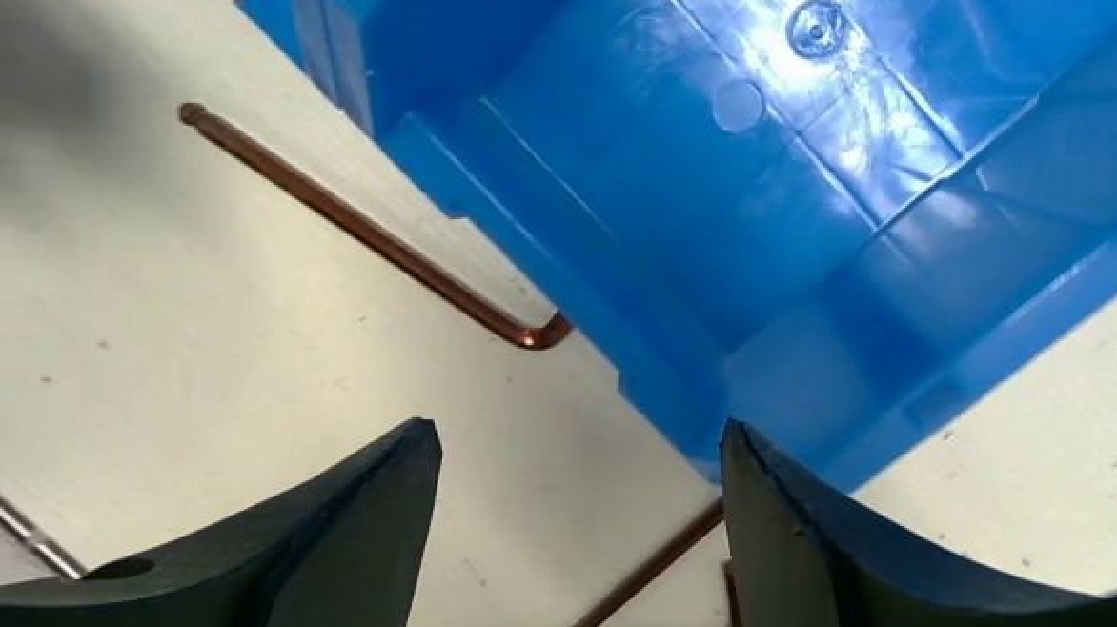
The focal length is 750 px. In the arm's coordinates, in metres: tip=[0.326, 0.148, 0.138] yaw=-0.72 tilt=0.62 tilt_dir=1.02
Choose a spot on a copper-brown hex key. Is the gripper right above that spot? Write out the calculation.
Copper-brown hex key: pixel (214, 128)
Where the gripper would land: (619, 340)
Error right in the picture ≈ -0.153 m
Error up in the picture ≈ 0.060 m
Picture right, in the arm's axes = (cos(yaw), sin(yaw)) = (cos(-0.72), sin(-0.72)) = (0.752, -0.659)
Picture up, in the arm's axes = (-sin(yaw), cos(yaw)) = (0.659, 0.752)
Move = error right · picture right + error up · picture up = -0.153 · (0.752, -0.659) + 0.060 · (0.659, 0.752) = (-0.076, 0.146) m
New position = tip + move = (0.326, 0.148) + (-0.076, 0.146) = (0.250, 0.294) m
Distance to move = √((-0.076)² + 0.146²) = 0.165 m
Lined up (within 0.02 m)? 0.165 ≥ 0.02, so no
